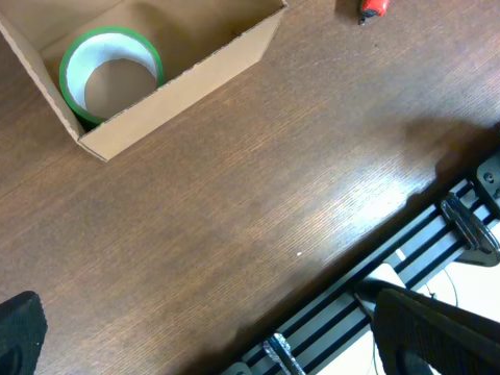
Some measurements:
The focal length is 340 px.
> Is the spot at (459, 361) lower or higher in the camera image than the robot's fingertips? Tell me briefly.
The spot at (459, 361) is lower in the camera image.
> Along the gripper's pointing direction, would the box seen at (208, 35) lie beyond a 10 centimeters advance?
yep
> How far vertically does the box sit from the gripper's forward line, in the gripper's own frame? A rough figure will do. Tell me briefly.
Around 6 centimeters up, I think.
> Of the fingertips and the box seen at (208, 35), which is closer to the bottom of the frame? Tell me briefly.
The fingertips are closer to the bottom edge than the box seen at (208, 35).
